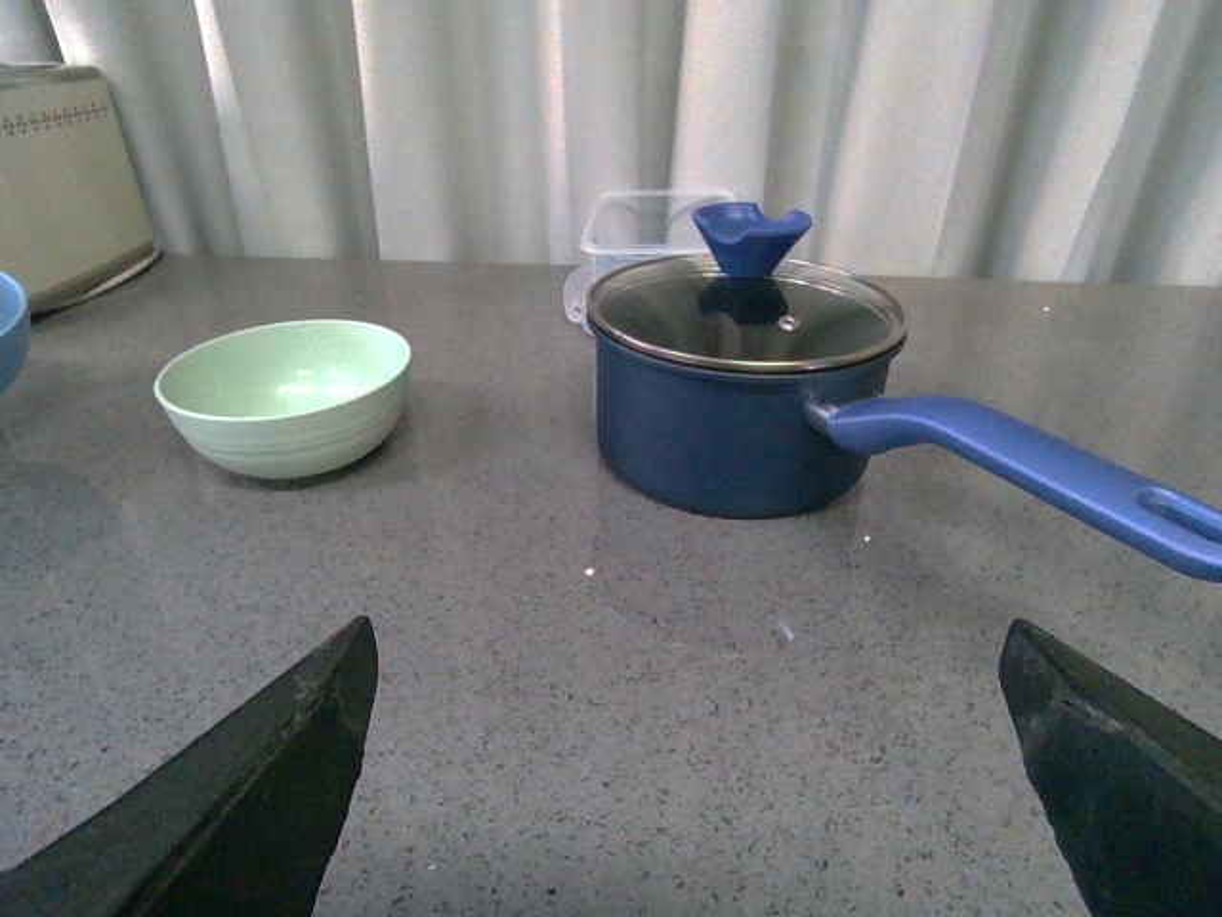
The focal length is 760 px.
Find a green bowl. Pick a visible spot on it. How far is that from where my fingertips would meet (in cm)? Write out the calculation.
Where the fingertips would meet: at (671, 638), depth ≈ 10.0 cm
Green bowl: at (283, 396), depth ≈ 47.3 cm
Forward = object depth - fingertip depth = 47.3 - 10.0 = 37.3 cm
Right of the fingertips ≈ -21.3 cm
Down from the fingertips ≈ -6.7 cm
Distance = √(forward² + right² + down²) = √(37.3² + (-21.3)² + (-6.7)²) = 43.5 cm
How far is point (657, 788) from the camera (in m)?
0.26
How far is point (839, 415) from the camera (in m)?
0.33
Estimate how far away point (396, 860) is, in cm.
23.3
